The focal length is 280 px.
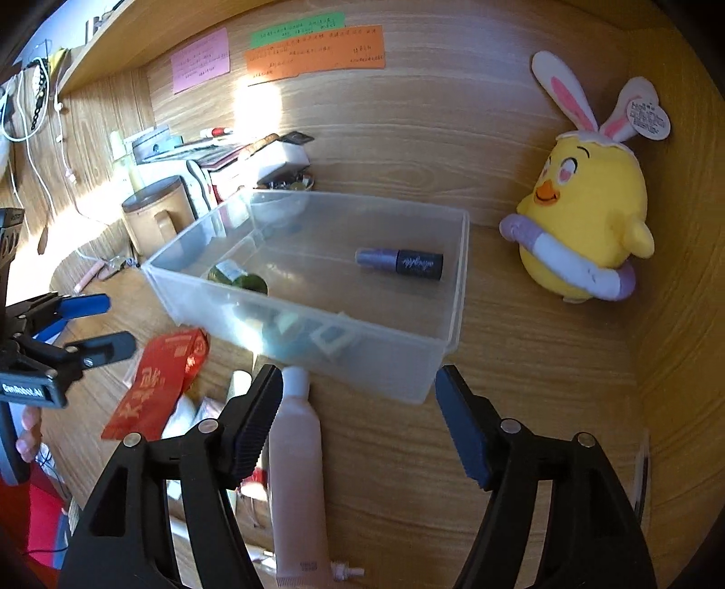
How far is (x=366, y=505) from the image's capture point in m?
0.134

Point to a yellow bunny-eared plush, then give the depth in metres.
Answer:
(585, 227), 0.171 metres

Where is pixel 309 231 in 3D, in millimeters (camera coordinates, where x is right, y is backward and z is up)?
(-55, -308, 79)

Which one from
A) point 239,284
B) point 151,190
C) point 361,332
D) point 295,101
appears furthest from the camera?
point 295,101

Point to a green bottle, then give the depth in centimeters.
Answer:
(238,277), 22.1 centimeters

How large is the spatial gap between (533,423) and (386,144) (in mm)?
351

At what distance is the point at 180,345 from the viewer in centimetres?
19.1

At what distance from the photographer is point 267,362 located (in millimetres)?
217

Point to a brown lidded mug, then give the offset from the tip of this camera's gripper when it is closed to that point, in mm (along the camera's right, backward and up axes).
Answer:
(159,218), offset (-224, -117, 130)

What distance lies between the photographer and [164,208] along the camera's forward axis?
260mm

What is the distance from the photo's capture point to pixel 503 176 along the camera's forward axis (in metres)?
0.302

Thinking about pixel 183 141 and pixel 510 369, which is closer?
pixel 510 369

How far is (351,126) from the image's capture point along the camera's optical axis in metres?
0.322

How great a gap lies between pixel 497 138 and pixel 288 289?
1.011 ft

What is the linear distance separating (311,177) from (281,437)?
0.321 meters

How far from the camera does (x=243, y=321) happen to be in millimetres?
188

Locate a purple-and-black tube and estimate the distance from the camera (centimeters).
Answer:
(399, 262), 26.5 centimeters

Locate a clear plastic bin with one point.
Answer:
(390, 367)

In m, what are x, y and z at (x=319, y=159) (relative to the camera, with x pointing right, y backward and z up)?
(-0.056, -0.367, 0.205)

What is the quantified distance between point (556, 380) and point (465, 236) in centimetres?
14.1

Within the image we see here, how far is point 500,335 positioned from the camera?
0.723ft

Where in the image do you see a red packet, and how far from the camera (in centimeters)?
[154, 385], 15.9 centimeters

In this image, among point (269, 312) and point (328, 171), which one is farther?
point (328, 171)
